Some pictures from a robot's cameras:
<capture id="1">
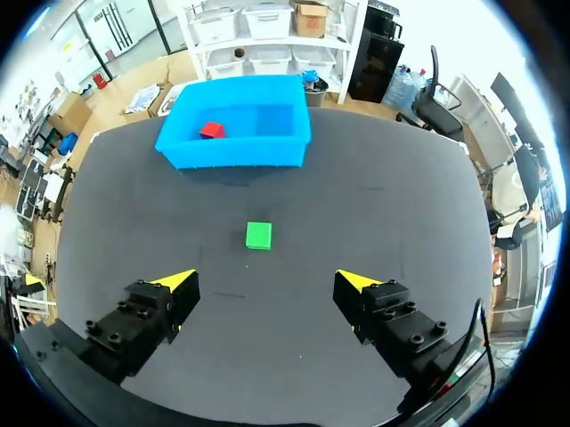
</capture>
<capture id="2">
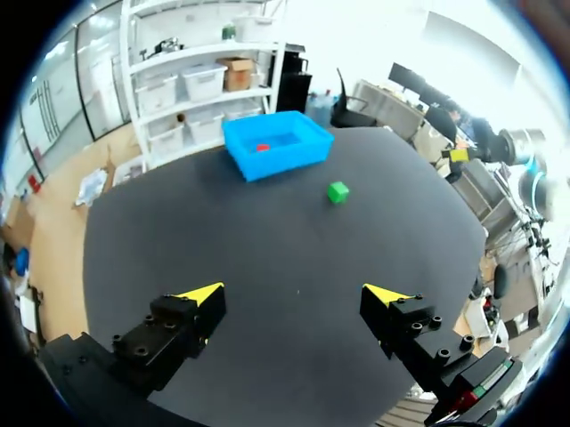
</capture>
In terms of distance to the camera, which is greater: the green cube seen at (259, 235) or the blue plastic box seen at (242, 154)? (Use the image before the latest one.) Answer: The blue plastic box
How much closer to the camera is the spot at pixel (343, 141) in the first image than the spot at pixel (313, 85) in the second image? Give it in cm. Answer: 151.2 centimetres
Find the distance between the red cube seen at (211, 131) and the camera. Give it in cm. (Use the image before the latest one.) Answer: Roughly 27.9 centimetres
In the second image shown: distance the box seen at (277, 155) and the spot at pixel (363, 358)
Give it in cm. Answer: Roughly 40.1 centimetres
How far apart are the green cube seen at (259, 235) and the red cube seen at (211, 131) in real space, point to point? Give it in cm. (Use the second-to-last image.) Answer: Roughly 18.9 centimetres
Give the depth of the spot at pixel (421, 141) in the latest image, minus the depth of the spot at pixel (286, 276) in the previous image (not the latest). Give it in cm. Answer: 122.2 centimetres
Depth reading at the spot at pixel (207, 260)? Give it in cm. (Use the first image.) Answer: Roughly 24.1 centimetres
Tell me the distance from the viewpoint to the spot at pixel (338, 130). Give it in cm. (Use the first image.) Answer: Roughly 31.4 centimetres
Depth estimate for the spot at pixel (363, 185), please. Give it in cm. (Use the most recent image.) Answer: Roughly 44.4 centimetres
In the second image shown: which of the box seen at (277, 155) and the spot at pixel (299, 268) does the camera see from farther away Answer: The box seen at (277, 155)
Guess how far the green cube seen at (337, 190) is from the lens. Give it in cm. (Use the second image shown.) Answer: Roughly 37.2 centimetres
